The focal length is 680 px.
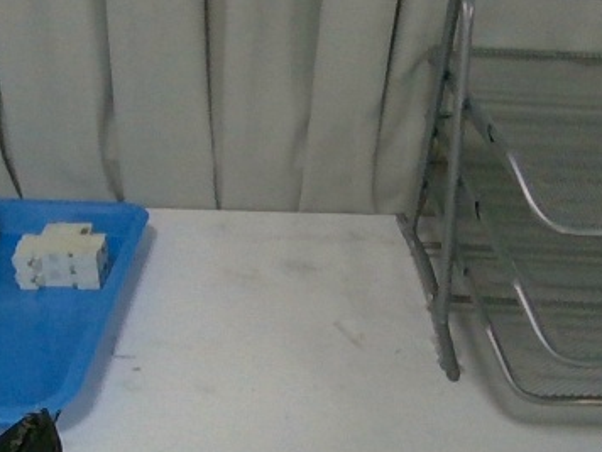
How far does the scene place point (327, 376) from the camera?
51.2 centimetres

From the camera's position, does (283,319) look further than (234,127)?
No

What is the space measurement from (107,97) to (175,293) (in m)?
0.220

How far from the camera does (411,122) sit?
70.7 cm

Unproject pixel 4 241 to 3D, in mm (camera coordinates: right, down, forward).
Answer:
(-298, 15, 661)

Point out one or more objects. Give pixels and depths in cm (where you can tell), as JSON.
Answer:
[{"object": "rack", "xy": [599, 200]}, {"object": "white component", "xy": [61, 259], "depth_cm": 57.6}]

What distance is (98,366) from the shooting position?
19.94 inches

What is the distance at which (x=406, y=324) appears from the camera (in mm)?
581

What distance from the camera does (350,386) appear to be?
503 millimetres

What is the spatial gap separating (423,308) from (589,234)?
23.9 centimetres

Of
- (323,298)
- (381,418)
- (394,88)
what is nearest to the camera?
(381,418)

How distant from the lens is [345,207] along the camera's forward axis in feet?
2.450

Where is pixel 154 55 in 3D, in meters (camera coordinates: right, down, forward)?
(-0.141, -0.163, 0.651)

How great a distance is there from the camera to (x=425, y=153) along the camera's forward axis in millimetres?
699

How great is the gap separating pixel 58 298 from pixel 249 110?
0.263 meters

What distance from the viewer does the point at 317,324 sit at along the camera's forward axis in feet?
1.881

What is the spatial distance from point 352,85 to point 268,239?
0.174 meters

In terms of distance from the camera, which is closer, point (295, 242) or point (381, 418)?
point (381, 418)
